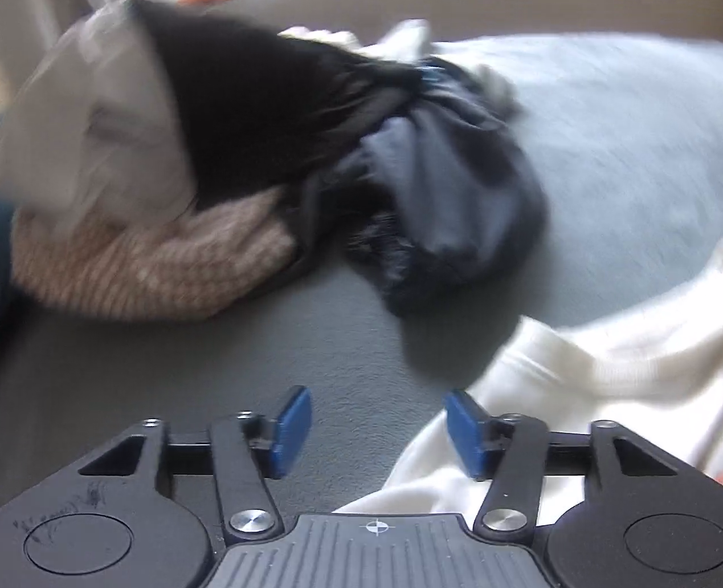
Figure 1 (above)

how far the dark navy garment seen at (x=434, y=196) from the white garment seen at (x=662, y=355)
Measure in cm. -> About 15.3 centimeters apart.
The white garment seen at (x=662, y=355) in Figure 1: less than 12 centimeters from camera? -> No
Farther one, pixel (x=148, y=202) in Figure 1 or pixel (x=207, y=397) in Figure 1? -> Pixel (x=148, y=202) in Figure 1 is further.
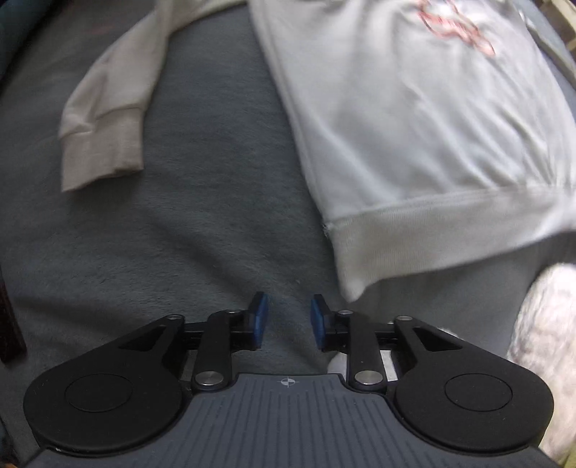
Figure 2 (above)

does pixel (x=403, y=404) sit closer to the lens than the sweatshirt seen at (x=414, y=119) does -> Yes
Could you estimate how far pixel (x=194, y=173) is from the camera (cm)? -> Looks like 19.0 centimeters.
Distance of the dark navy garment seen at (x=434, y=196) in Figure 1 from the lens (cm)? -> Looks like 23.4 centimeters.
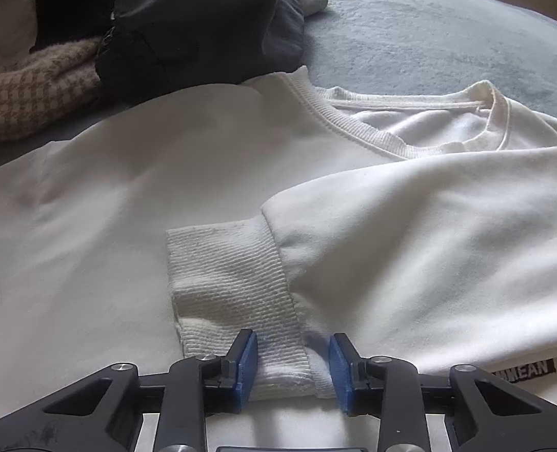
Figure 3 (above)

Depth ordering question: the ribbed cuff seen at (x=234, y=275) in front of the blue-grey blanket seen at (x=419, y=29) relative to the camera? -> Yes
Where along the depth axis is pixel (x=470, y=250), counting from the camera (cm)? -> 16.9 centimeters from the camera.
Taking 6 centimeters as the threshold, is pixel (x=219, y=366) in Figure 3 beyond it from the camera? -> Yes
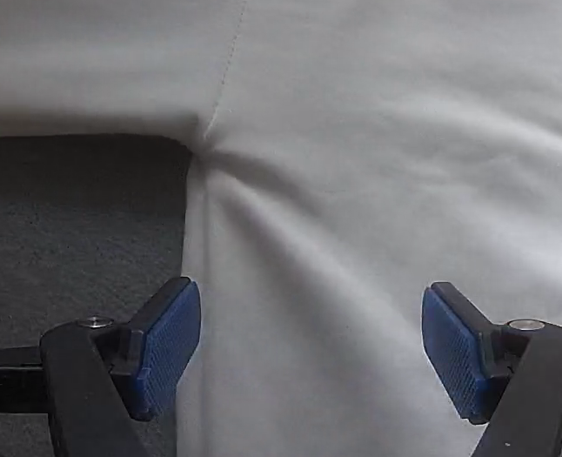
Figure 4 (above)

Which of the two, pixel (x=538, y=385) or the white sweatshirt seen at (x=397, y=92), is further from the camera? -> The white sweatshirt seen at (x=397, y=92), by depth.
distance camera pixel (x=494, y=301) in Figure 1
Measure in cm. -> The camera is 23.2 centimeters from pixel (x=494, y=301) in Figure 1.
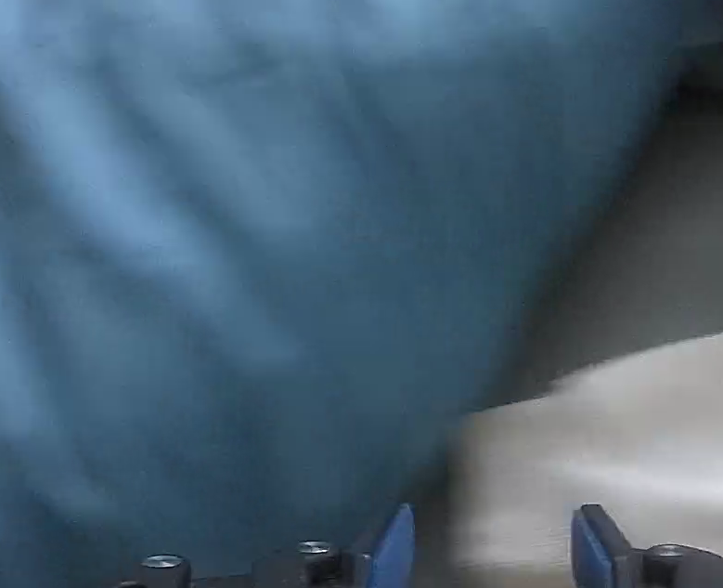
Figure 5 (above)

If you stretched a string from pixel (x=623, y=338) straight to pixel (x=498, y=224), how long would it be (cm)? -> Estimated: 8.9 centimeters.
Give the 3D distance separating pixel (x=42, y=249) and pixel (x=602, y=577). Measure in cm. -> Straight line: 16.7 centimeters.
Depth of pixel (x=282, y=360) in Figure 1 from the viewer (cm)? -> It's 23.4 centimeters away.
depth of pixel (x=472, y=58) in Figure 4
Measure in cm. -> That's 23.4 centimeters.
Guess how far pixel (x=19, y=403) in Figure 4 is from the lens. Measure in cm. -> Looks like 9.5 centimeters.
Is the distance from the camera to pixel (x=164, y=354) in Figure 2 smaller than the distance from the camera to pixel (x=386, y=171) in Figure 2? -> Yes
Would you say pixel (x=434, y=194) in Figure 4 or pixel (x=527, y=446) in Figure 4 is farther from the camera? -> Pixel (x=434, y=194) in Figure 4 is more distant.
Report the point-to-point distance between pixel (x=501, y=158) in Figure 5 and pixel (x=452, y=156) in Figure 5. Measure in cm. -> About 2.5 centimeters, straight-line.
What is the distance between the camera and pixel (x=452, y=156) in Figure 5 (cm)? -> I'd say 25.5 centimeters.
